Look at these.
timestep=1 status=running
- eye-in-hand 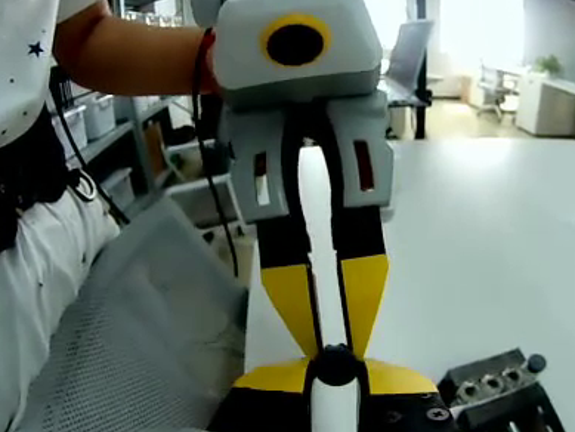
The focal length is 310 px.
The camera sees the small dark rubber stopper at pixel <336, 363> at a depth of 118 mm.
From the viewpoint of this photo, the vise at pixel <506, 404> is 176 mm away.
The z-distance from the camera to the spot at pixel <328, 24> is 102 mm.
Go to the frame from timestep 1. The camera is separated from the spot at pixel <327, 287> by 394 mm.
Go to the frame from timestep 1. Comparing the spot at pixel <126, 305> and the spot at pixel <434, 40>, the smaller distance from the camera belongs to the spot at pixel <126, 305>.
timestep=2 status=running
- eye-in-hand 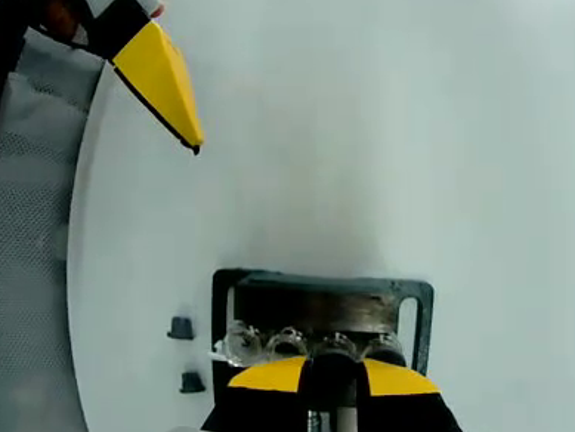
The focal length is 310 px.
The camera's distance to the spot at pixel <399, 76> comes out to 196 mm.
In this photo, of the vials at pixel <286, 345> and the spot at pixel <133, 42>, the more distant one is the vials at pixel <286, 345>.
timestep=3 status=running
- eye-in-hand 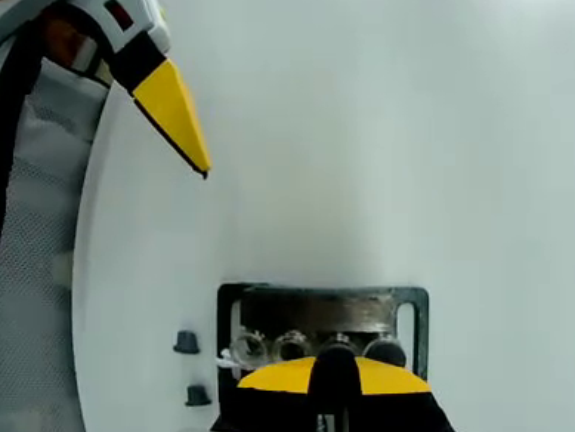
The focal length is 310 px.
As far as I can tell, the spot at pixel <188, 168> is 239 mm from the camera.
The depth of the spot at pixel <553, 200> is 181 mm.
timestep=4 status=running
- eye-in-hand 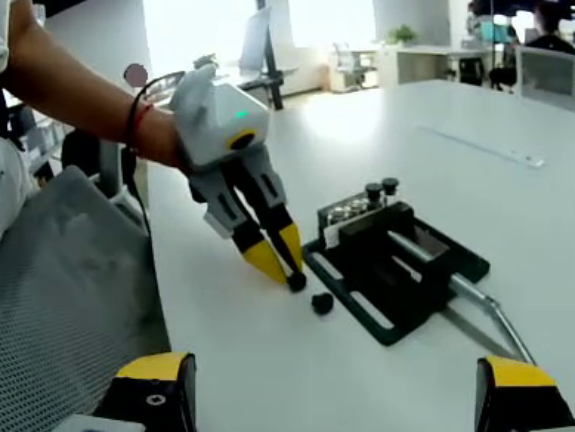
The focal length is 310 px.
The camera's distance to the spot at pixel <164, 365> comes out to 128 mm.
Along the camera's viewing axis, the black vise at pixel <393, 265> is 265 mm out.
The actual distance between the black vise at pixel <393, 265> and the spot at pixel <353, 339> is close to 75 mm.
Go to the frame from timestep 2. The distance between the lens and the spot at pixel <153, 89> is 100 mm.
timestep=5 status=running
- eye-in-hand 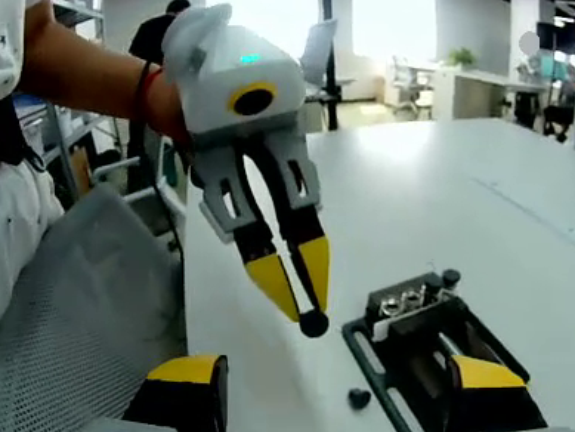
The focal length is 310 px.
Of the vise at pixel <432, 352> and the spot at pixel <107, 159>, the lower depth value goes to the vise at pixel <432, 352>.
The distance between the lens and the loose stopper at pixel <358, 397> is 227 mm.
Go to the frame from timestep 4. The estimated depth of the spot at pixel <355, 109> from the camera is 846 mm.
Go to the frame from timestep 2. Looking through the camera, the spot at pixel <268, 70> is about 215 mm away.
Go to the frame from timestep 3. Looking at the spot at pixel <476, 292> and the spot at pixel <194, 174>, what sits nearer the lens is the spot at pixel <476, 292>.
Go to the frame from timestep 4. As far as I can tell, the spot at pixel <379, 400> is 187 mm from the camera.
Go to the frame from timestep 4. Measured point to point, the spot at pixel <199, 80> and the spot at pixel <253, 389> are 243 mm apart.
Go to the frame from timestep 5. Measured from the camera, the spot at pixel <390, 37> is 4068 mm away.
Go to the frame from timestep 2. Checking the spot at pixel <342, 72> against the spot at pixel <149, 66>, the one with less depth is the spot at pixel <149, 66>.
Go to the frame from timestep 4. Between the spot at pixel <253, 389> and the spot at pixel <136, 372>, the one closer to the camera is the spot at pixel <136, 372>.
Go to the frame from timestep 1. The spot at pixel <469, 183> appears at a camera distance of 578 mm.
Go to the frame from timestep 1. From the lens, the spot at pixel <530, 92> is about 2609 mm away.
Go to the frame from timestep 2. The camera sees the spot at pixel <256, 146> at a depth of 209 mm.
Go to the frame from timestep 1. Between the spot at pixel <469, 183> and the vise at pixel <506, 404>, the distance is 507 mm.
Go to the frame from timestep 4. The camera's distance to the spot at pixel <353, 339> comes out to 237 mm.
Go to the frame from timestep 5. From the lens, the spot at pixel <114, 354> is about 250 mm away.
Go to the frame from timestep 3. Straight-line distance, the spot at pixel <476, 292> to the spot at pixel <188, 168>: 232 mm.
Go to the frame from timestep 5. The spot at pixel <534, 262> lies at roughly 341 mm from the camera.
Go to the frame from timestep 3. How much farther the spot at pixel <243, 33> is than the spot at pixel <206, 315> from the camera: 54 mm.
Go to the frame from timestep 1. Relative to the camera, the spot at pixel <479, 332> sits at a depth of 291 mm.
